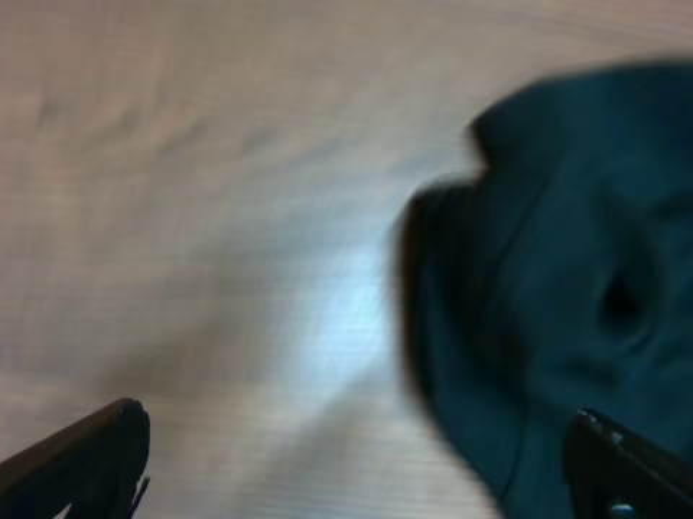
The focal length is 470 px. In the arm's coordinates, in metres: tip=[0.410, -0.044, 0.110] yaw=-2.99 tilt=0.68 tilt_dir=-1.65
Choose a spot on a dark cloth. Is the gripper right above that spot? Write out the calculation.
Dark cloth: pixel (612, 296)
Where the gripper would land: (310, 388)
Error right in the picture ~ 0.152 m
Error up in the picture ~ 0.044 m
Picture right, in the arm's axes = (cos(yaw), sin(yaw)) = (cos(-2.99), sin(-2.99)) = (-0.989, -0.151)
Picture up, in the arm's axes = (-sin(yaw), cos(yaw)) = (0.151, -0.989)
Move = error right * picture right + error up * picture up = 0.152 * (-0.989, -0.151) + 0.044 * (0.151, -0.989) = (-0.144, -0.066) m
New position = tip + move = (0.410, -0.044) + (-0.144, -0.066) = (0.266, -0.110) m
Length of the move = sqrt((-0.144)**2 + (-0.066)**2) = 0.158 m
Lined up (within 0.02 m)? 0.158 >= 0.02, so no
